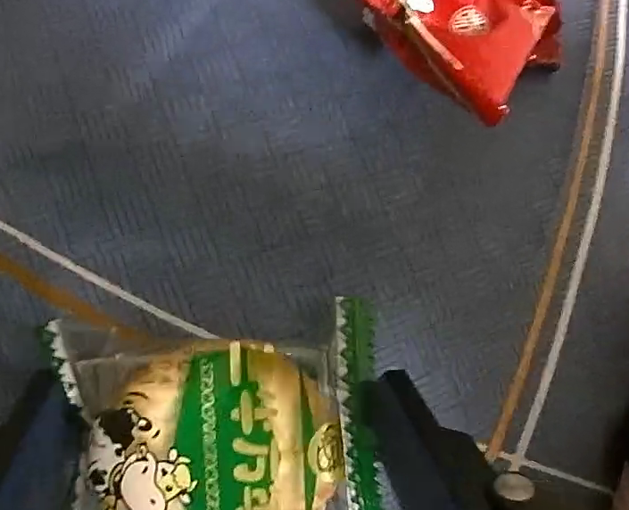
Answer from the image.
[request] Which is at less depth: the spot at pixel (443,167) or the spot at pixel (107,342)?
[A] the spot at pixel (107,342) [B] the spot at pixel (443,167)
[reply] [A]
[request] Which is nearer in depth, the spot at pixel (476,26) or the spot at pixel (616,339)?
[A] the spot at pixel (616,339) [B] the spot at pixel (476,26)
[reply] [B]
[request] The spot at pixel (587,75) is how far from the camera?
[A] 0.16m [B] 0.35m
[reply] [A]
[request] So how far away from us is the spot at pixel (369,42) in this picture?
[A] 0.29m [B] 0.14m [C] 0.07m [D] 0.03m
[reply] [B]
[request] Work out how far the spot at pixel (610,433) is from the camera's viewpoint.
[A] 0.09m [B] 0.15m
[reply] [B]
